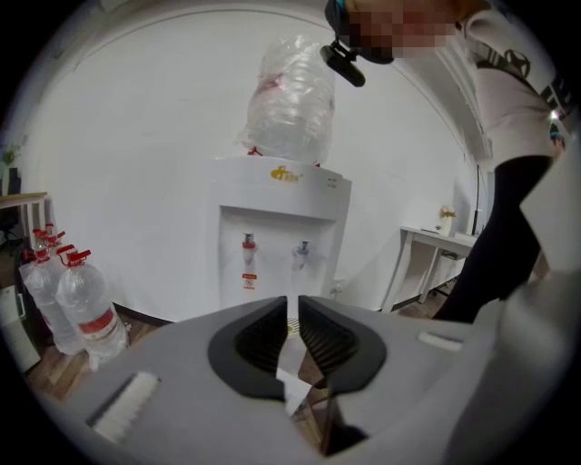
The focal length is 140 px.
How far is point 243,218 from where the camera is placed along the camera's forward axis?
25.9cm

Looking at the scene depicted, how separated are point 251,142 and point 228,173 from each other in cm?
13.8

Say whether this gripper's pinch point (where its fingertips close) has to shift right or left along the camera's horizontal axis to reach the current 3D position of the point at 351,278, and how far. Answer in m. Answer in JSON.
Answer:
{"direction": "right", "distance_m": 0.335}

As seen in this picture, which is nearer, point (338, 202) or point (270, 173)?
point (270, 173)

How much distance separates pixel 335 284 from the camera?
2.215 ft

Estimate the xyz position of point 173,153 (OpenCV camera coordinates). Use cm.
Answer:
(-45.6, -30.5, 39.0)

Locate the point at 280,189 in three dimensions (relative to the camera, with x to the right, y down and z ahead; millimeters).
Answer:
(-19, -76, 242)

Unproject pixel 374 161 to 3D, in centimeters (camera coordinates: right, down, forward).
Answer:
(44.1, -36.8, 60.5)

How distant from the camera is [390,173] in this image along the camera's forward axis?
2.116ft

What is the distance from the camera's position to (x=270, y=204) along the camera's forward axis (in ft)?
0.802

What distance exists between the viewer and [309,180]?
246 mm

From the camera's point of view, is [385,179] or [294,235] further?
[385,179]

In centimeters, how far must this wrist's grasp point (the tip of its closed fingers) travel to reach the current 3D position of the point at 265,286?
22.7

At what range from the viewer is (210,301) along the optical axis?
272 millimetres

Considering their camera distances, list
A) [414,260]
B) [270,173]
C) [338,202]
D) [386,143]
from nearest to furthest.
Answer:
[270,173]
[338,202]
[386,143]
[414,260]

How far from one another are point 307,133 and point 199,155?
41.4 cm

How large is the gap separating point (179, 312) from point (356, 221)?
3.311ft

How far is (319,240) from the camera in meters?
0.297

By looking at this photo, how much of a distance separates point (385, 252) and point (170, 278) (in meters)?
1.160

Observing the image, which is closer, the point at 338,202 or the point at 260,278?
the point at 338,202

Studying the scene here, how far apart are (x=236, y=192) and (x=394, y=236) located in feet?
2.987

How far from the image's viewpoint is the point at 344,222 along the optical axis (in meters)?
0.277

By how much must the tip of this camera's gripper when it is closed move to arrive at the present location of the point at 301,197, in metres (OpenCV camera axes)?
(0.013, -0.116, 0.140)

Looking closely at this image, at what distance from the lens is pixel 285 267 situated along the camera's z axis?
0.310 m

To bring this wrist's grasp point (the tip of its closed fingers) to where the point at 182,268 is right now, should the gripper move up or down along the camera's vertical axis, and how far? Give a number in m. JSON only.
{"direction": "down", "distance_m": 0.107}

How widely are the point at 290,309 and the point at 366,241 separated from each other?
21.97 inches

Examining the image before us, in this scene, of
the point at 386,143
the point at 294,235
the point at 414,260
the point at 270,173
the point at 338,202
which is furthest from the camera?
the point at 414,260
